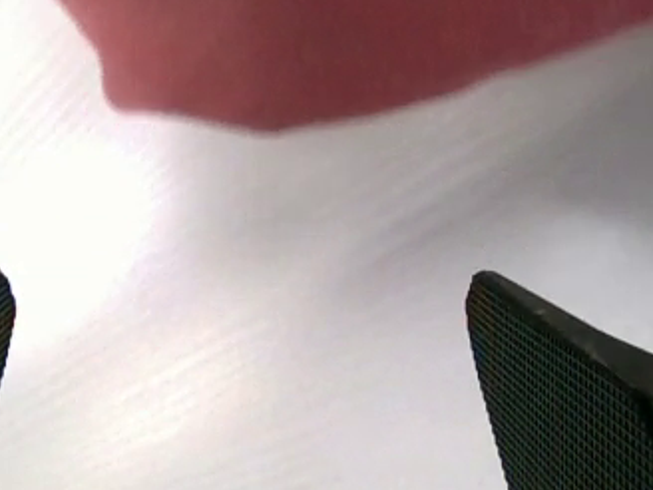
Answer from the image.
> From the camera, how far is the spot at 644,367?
Estimated at 3.9 in.
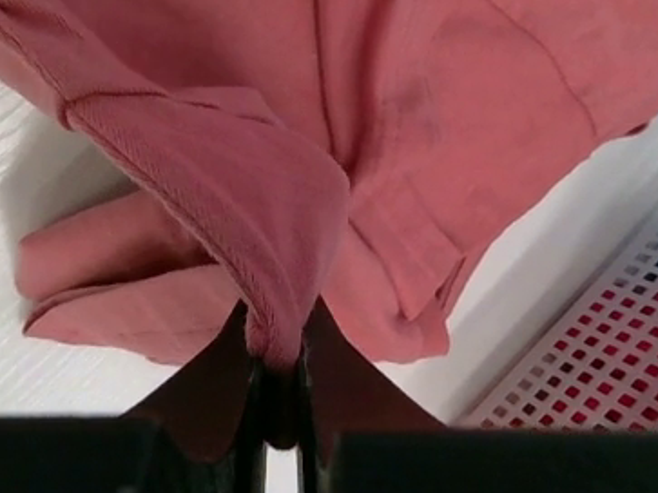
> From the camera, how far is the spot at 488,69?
Estimated at 12.5 in.
